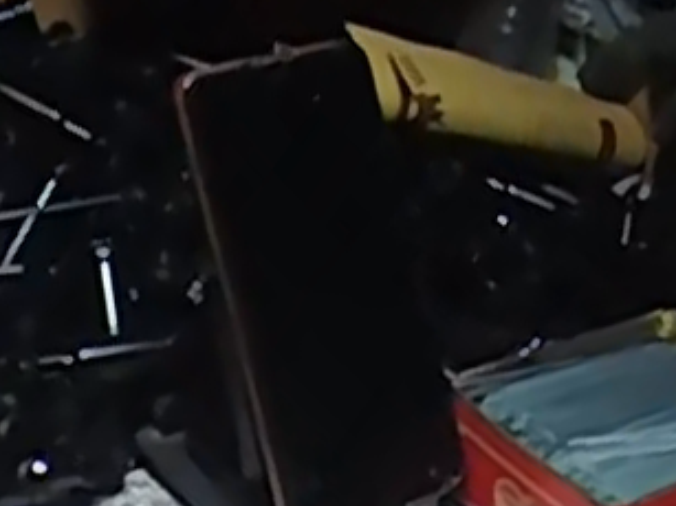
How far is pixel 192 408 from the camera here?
57.0 cm

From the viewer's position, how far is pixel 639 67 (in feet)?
2.674

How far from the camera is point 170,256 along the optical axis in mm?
603

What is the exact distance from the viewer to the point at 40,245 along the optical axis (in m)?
0.580

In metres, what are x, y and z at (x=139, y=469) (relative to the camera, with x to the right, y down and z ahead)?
(-0.077, 0.085, 0.568)

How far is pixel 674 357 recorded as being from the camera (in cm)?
58.9

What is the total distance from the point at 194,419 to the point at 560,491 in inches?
6.11

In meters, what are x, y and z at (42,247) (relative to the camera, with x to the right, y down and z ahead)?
(-0.116, -0.002, 0.580)

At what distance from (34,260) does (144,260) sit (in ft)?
0.158

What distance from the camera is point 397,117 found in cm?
69.8

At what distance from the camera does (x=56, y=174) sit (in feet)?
1.987

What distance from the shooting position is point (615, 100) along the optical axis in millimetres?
829

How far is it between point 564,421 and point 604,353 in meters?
0.067

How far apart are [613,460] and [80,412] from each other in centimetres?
19.2

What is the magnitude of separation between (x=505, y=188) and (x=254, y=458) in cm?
30.9

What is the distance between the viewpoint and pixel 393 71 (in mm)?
701

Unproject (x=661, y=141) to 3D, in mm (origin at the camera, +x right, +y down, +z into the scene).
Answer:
(187, -64, 824)
